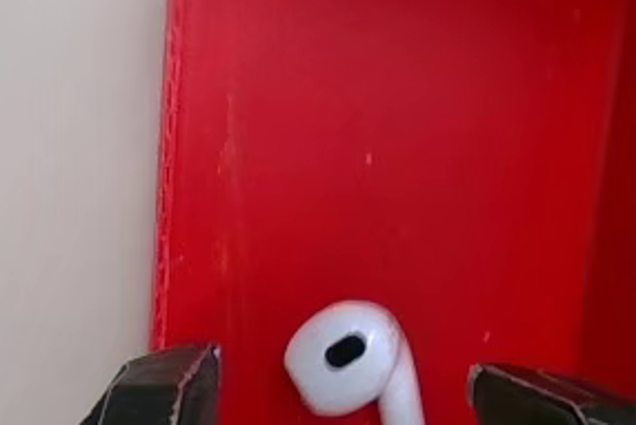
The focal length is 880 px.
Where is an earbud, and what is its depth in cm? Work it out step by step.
Pixel: (350, 357)
Endpoints: (325, 415), (414, 370)
Apparent size = sqrt((414 - 325)^2 + (415 - 370)^2) = 100 px
True size ≈ 1.5 cm
Depth = focal length * true size / apparent size = 880 * 1.5 / 100 = 13.2 cm
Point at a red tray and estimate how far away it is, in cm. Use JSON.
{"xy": [345, 96], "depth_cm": 12.8}
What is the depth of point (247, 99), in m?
0.126
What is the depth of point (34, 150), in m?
0.124
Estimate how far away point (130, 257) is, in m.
0.128
